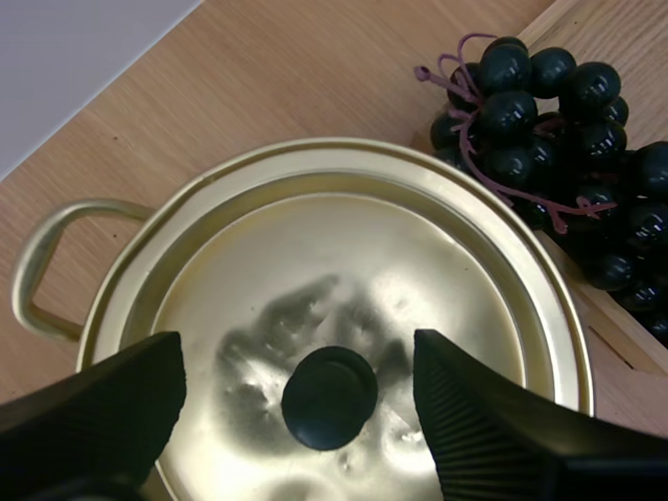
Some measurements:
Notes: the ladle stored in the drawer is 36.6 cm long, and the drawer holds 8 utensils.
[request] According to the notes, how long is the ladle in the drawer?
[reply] 36.6 cm
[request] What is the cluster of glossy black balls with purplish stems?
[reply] A bunch of dark grapes
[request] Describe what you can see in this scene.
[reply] A round, gold-colored metal piece with a looped handle lies on a wood-grain surface, with a single round black object near its middle. A bunch of shiny dark grapes with purplish stems rests on wood at the upper right. Two dark gripper fingers reach in from the bottom corners.
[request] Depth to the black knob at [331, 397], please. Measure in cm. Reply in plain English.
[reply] The range from the camera to the black knob at [331, 397] is 10.9cm.
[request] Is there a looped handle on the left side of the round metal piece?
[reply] Yes, there is a looped handle on its left side.
